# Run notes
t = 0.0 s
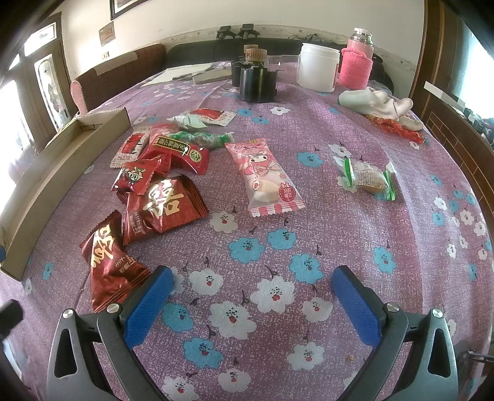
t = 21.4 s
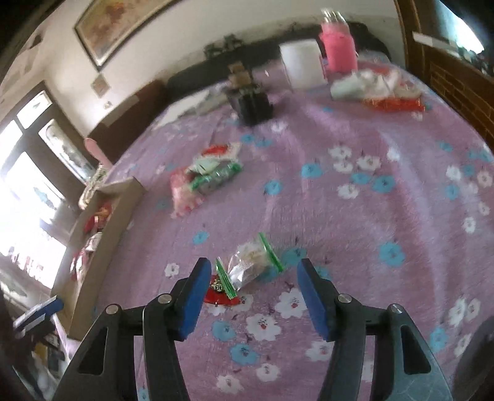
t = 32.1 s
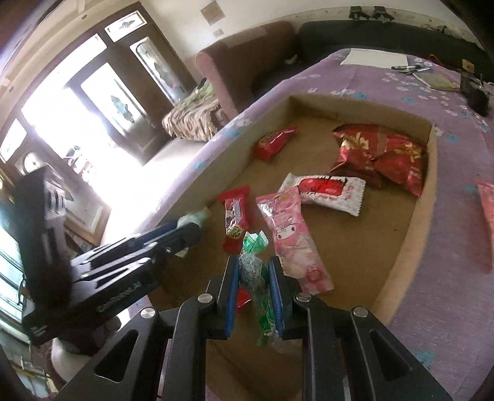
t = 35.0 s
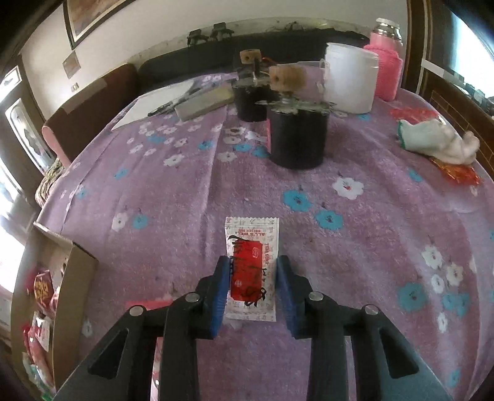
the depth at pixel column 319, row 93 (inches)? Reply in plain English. Judging by eye, pixel column 319, row 93 is 10.0in from the camera.
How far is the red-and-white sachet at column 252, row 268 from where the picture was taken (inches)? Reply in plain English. Relative to the camera, the red-and-white sachet at column 252, row 268 sits at a depth of 4.7in.
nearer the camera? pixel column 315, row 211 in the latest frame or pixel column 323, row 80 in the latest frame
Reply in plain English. Of pixel column 323, row 80 in the latest frame and pixel column 315, row 211 in the latest frame, the one nearer the lens is pixel column 315, row 211 in the latest frame.
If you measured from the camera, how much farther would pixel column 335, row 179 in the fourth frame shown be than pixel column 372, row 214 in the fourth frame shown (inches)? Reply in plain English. Taking pixel column 372, row 214 in the fourth frame shown as the reference, pixel column 335, row 179 in the fourth frame shown is farther away by 1.0in.
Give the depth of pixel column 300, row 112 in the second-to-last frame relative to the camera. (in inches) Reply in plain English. Pixel column 300, row 112 in the second-to-last frame lies at roughly 9.7in from the camera.
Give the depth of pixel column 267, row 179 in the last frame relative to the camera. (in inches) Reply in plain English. The z-distance from the camera to pixel column 267, row 179 in the last frame is 6.6in.
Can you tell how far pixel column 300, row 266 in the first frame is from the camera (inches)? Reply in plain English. From the lens, pixel column 300, row 266 in the first frame is about 4.6in away.
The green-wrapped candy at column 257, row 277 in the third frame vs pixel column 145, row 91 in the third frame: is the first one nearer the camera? yes
